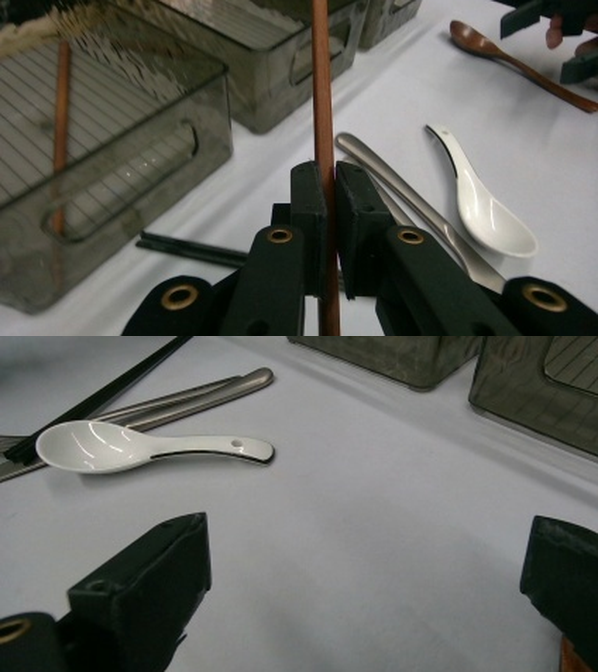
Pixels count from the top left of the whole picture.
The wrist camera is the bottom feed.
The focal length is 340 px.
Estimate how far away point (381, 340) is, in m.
0.221
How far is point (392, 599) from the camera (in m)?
0.134
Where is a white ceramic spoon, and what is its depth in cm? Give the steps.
Location: (141, 446)
Edge pixels: (36, 446), (273, 446)
Size in the image = 273 - 36 = 237 px
Physical size: about 13.2 cm
Distance from the camera = focal length * physical size / size in the image = 340 * 13.2 / 237 = 18.9 cm
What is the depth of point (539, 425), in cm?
18.2
